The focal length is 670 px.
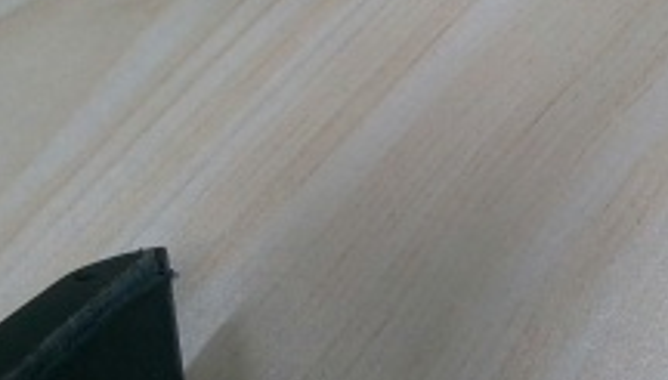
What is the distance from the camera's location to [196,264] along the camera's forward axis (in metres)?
0.12

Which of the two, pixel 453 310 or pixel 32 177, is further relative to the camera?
pixel 32 177

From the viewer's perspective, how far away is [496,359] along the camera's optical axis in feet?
0.33

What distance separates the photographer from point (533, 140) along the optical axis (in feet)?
0.39

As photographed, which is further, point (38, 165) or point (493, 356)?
point (38, 165)

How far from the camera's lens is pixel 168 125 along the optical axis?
12.9 cm

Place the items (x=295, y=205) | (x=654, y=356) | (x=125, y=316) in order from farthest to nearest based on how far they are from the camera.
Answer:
(x=295, y=205) → (x=654, y=356) → (x=125, y=316)

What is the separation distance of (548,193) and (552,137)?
0.038 feet

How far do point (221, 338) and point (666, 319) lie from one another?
0.07 meters

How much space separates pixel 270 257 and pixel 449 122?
4.0 centimetres

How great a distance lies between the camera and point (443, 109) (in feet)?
0.40

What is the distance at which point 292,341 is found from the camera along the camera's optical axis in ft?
0.35

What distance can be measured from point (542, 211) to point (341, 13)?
0.06 m

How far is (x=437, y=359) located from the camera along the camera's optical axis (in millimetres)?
101

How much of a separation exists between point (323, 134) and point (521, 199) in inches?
1.47

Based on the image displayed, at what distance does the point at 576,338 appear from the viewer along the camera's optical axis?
0.326ft

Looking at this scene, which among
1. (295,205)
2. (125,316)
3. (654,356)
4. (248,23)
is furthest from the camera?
(248,23)

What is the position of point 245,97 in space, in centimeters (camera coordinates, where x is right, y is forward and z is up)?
(-1.6, 13.0, 1.7)

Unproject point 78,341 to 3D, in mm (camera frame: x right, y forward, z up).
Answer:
(-24, 68, -15)

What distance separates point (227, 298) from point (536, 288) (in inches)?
1.96

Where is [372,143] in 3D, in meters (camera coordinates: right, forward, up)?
(0.007, 0.122, 0.008)

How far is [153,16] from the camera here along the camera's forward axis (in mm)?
142

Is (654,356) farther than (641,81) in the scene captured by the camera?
No
